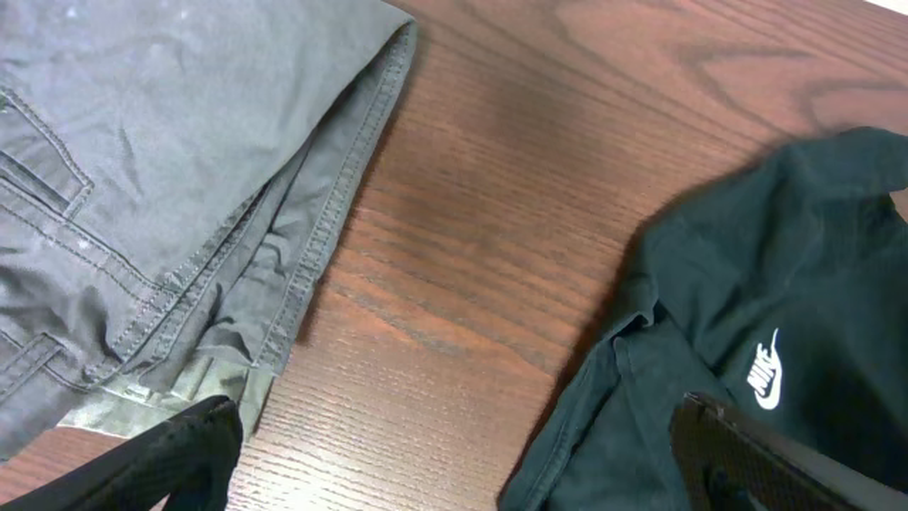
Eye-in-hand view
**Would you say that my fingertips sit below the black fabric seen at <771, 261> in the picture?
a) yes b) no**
a)

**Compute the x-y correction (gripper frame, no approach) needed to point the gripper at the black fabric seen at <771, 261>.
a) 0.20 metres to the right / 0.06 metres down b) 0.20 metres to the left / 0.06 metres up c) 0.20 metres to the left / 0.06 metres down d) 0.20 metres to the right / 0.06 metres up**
a)

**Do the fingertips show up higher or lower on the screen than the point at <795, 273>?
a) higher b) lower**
b)

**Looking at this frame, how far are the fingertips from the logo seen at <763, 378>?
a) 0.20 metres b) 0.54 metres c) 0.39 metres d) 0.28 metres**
d)

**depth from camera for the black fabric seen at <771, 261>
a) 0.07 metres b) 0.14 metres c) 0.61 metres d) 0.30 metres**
d)

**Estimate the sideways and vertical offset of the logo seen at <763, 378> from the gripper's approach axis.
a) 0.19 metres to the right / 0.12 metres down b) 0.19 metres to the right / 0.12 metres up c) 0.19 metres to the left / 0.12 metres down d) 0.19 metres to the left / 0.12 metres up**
a)

